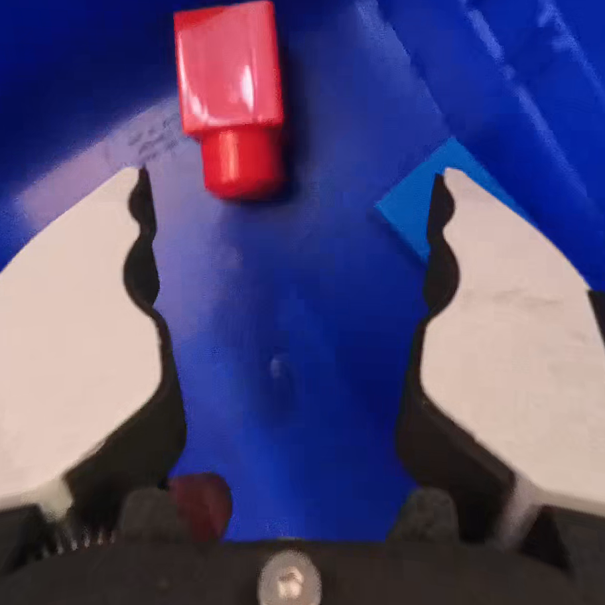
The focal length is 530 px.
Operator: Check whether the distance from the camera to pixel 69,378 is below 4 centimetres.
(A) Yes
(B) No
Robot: B
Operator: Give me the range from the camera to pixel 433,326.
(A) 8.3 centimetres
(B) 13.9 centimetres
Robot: A
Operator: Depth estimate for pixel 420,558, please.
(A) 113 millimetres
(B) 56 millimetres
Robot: B
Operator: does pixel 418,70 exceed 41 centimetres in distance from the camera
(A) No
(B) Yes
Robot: A
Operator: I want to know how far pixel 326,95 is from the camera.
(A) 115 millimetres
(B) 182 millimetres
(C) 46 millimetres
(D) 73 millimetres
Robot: B
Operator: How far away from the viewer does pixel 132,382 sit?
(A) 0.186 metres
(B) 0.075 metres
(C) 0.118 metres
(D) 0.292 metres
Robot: B
